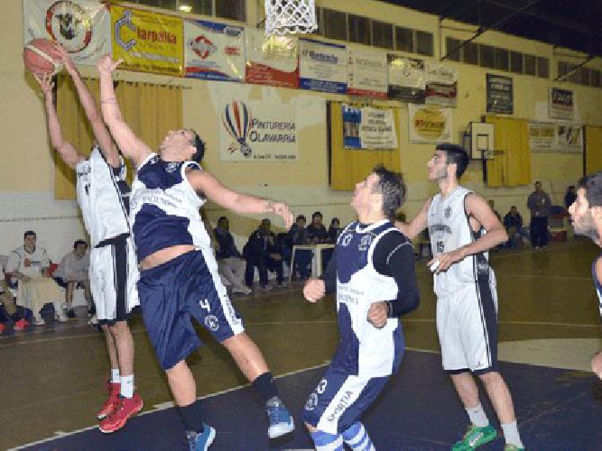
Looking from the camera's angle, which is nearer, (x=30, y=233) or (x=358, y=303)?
(x=358, y=303)

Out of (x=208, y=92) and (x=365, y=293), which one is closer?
(x=365, y=293)

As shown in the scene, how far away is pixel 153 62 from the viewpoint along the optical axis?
1333cm

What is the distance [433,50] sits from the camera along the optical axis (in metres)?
19.1

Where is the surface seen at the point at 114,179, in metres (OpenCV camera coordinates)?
(-1.32, -0.32, 5.67)

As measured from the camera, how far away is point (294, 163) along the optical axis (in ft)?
51.9

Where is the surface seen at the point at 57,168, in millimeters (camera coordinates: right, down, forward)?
(-3656, -860, 12092)

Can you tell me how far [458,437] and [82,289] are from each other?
26.5 ft

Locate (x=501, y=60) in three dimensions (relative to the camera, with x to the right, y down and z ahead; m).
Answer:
(5.43, -4.46, 21.47)

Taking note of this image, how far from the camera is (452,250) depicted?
4655mm

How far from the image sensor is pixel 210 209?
13975 millimetres

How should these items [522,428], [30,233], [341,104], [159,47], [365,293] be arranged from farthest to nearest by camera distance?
[341,104] > [159,47] > [30,233] > [522,428] > [365,293]

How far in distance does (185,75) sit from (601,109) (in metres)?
16.6

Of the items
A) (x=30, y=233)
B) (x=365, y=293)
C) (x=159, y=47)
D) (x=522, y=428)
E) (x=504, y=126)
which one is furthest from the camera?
(x=504, y=126)

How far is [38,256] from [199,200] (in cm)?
738

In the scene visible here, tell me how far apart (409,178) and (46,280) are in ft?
31.8

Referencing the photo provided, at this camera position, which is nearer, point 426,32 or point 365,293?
point 365,293

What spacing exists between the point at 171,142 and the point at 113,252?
1195mm

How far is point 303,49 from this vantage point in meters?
15.8

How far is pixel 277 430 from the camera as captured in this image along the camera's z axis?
424cm

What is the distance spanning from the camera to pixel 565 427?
197 inches

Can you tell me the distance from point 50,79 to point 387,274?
3.70 m

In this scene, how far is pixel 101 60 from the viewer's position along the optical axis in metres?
4.87
